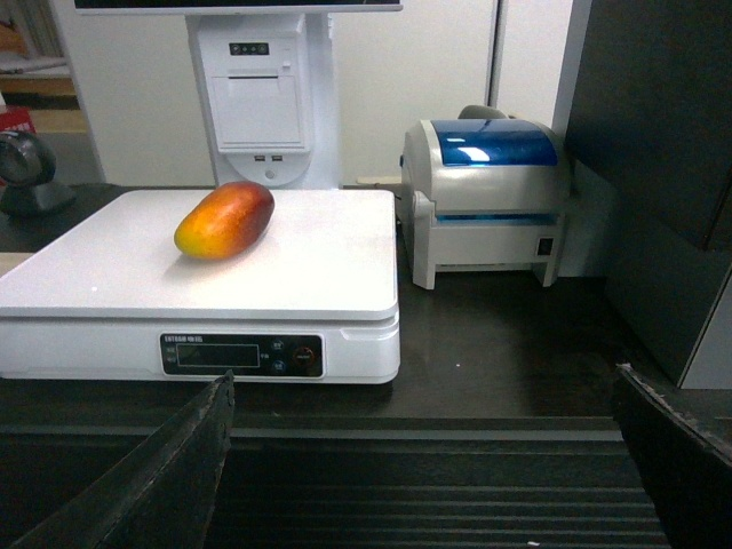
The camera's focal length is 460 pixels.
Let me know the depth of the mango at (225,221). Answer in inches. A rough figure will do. 16in.
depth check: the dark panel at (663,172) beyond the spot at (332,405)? No.
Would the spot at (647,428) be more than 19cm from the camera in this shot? No.
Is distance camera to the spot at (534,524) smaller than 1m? Yes.
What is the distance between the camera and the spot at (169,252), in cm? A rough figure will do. 45cm.
